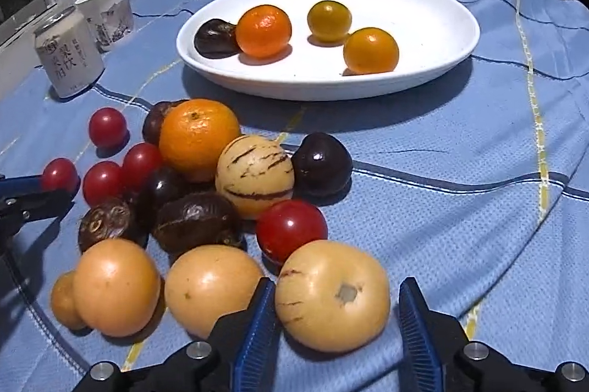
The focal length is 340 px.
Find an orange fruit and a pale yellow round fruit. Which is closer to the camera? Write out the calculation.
Orange fruit: at (198, 130), depth ≈ 15.7 cm
Pale yellow round fruit: at (332, 289), depth ≈ 10.9 cm
Depths: 10.9 < 15.7
Closer: pale yellow round fruit
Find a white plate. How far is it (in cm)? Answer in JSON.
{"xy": [433, 28], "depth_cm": 27.4}
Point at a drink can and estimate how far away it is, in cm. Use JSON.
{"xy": [66, 48], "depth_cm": 22.7}
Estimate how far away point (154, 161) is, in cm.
16.3
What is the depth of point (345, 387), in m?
0.11
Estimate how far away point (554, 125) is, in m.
0.19
